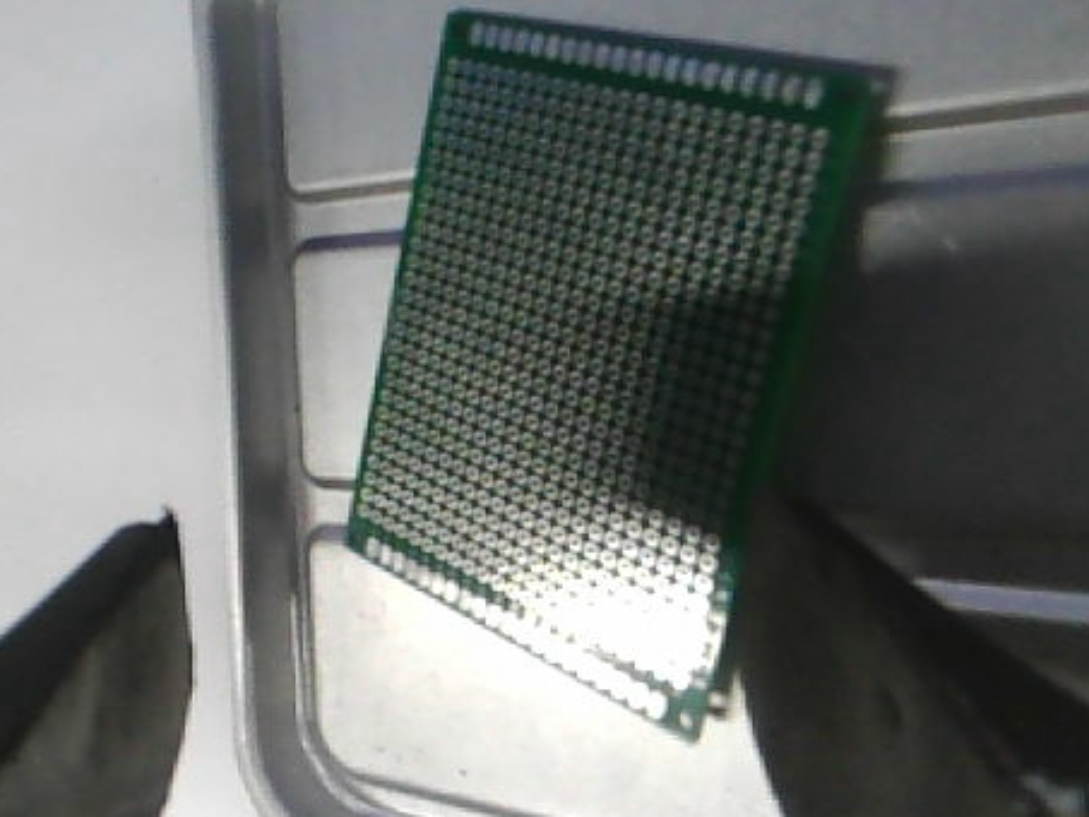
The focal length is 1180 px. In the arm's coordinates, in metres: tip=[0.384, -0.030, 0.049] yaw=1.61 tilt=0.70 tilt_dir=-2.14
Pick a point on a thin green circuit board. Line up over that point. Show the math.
Thin green circuit board: at (626, 207)
Going straight down, the gripper lands at: (646, 530)
Gap right in the image ≈ -0.001 m
Gap up in the image ≈ 0.040 m
Image right, in the arm's axes = (cos(yaw), sin(yaw)) = (cos(1.61), sin(1.61)) = (-0.039, 0.999)
Image up, in the arm's axes = (-sin(yaw), cos(yaw)) = (-0.999, -0.039)
Move = gap right × image right + gap up × image up = -0.001 × (-0.039, 0.999) + 0.040 × (-0.999, -0.039) = (-0.040, -0.003) m
New position = tip + move = (0.384, -0.030) + (-0.040, -0.003) = (0.344, -0.033) m
Length of the move = √((-0.040)² + (-0.003)²) = 0.040 m
Lined up already (within 0.02 m)? 0.040 ≥ 0.02, so no
